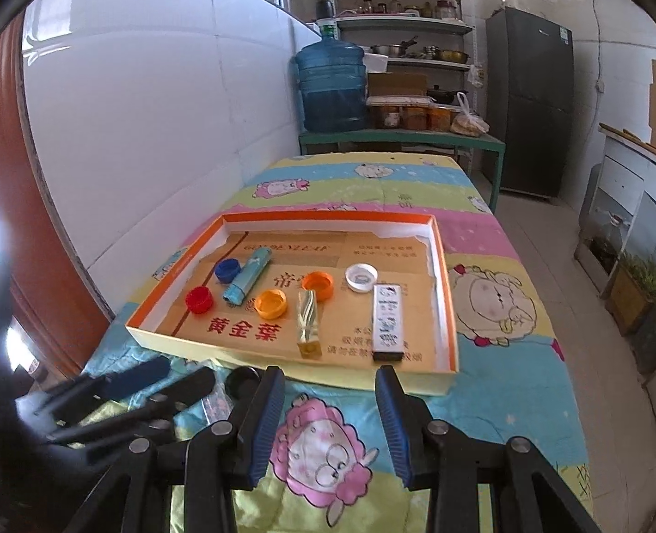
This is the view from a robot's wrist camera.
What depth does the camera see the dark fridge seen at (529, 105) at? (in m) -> 1.367 metres
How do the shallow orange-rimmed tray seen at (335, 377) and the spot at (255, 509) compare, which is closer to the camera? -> the spot at (255, 509)
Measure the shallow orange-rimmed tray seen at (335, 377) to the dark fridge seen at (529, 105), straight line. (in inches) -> 86.5 inches
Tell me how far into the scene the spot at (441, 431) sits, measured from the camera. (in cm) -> 6.8 centimetres
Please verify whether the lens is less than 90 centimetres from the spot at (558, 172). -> no
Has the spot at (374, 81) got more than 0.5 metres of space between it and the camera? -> yes
